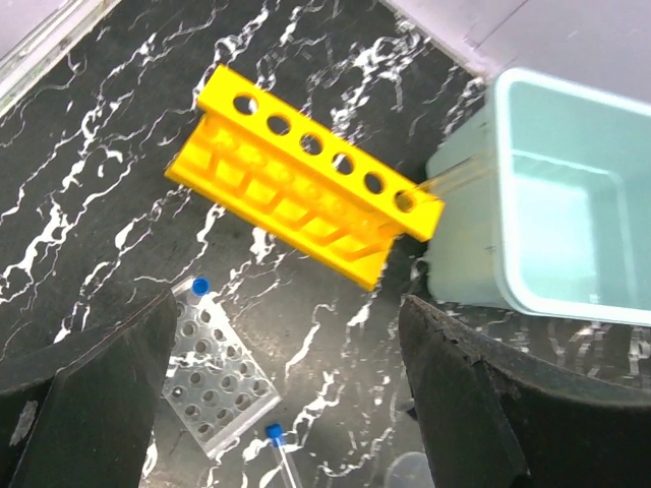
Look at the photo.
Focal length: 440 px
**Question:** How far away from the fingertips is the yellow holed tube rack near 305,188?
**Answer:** roughly 28.9 cm

